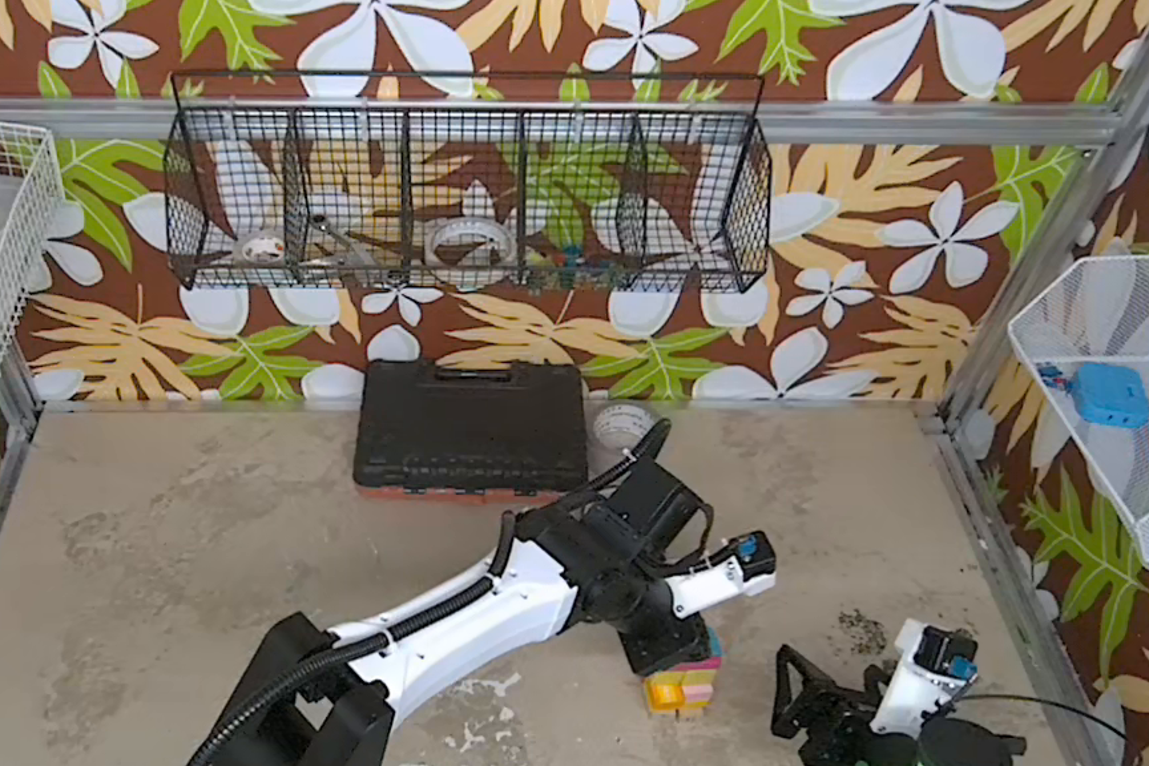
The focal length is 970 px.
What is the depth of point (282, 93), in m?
0.941
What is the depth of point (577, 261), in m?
0.980
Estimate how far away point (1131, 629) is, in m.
0.957
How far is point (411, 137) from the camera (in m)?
0.947
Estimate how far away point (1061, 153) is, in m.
0.998
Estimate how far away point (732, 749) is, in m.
0.945
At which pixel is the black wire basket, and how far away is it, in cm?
(299, 178), 98.8 cm
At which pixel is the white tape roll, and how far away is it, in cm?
(464, 241), 100.8 cm
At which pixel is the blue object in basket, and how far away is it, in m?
(1113, 395), 0.874 m
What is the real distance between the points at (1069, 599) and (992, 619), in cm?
9.6
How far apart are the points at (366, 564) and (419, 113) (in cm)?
47.1
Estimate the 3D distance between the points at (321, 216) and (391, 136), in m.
0.117
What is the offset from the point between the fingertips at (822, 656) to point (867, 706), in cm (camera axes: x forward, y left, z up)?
-10.1, 0.5, -2.3
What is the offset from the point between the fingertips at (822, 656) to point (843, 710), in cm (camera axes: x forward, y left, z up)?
-10.2, 2.4, -2.6
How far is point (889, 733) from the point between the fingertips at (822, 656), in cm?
11.0
